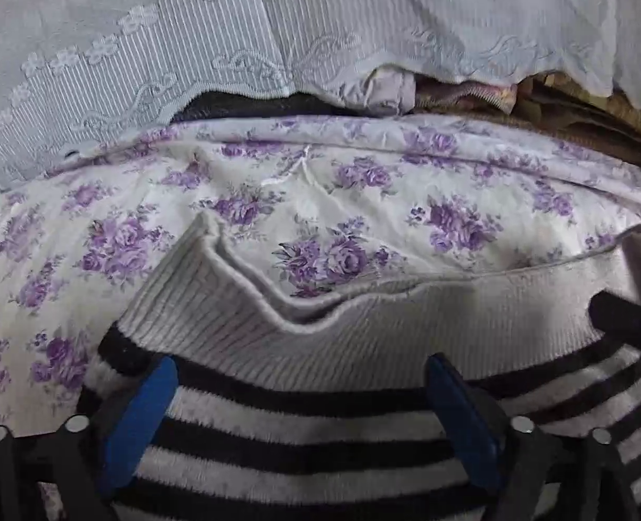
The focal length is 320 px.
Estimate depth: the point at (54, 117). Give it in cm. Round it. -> Roughly 30 cm.
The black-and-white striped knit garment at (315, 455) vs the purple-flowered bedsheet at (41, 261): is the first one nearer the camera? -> Yes.
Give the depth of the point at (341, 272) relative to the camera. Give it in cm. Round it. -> Roughly 19 cm.
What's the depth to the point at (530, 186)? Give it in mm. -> Roughly 220 mm.
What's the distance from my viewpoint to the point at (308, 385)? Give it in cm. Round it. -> Roughly 14 cm.
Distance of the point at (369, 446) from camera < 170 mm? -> Yes.
